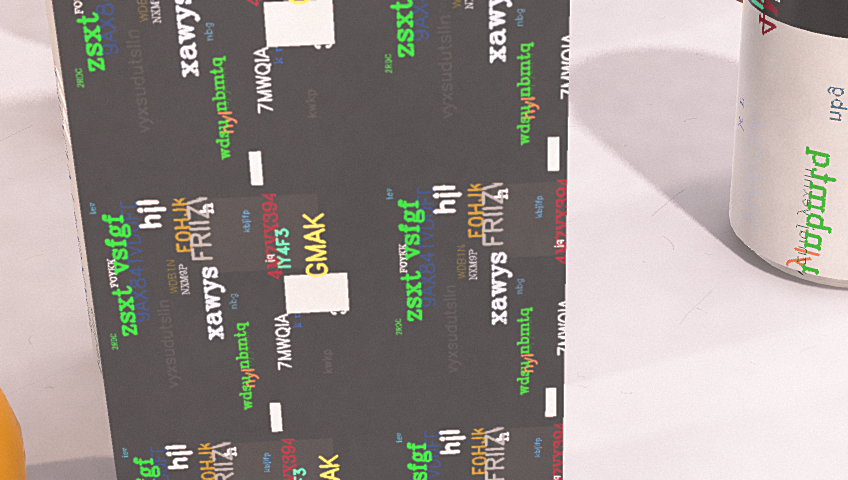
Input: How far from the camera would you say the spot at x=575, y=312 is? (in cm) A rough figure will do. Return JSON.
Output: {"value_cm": 52}
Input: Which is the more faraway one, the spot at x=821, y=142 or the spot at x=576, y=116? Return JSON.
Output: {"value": "spot at x=576, y=116"}
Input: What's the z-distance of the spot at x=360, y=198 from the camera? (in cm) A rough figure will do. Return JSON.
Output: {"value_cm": 33}
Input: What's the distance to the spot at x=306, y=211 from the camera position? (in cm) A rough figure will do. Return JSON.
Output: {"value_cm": 33}
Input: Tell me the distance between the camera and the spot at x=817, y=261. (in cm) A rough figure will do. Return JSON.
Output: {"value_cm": 52}
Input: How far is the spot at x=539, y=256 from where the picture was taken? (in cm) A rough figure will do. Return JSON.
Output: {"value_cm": 34}
